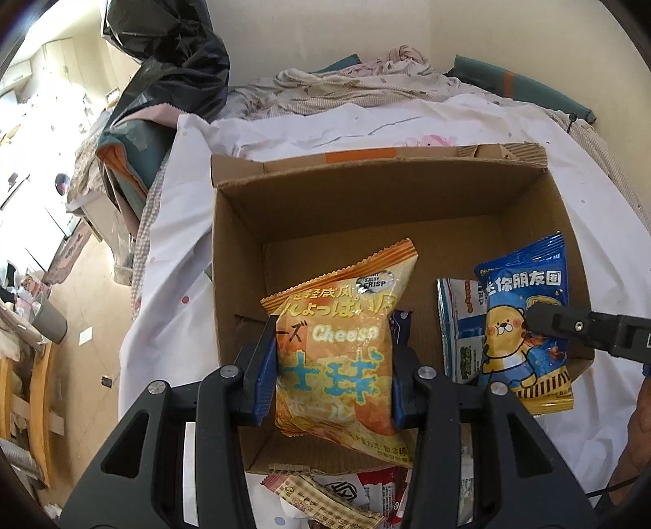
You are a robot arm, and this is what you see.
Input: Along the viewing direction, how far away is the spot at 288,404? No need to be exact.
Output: In camera coordinates, the spot at 288,404 has a depth of 9 cm.
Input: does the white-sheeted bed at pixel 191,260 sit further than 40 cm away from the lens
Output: no
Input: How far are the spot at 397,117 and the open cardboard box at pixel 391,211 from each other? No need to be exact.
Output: Between the spot at 397,117 and the open cardboard box at pixel 391,211, the distance is 54 cm.
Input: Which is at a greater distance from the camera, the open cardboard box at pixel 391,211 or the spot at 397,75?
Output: Between the open cardboard box at pixel 391,211 and the spot at 397,75, the greater distance from the camera belongs to the spot at 397,75.
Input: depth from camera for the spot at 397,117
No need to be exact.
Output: The spot at 397,117 sits 60 cm from the camera.
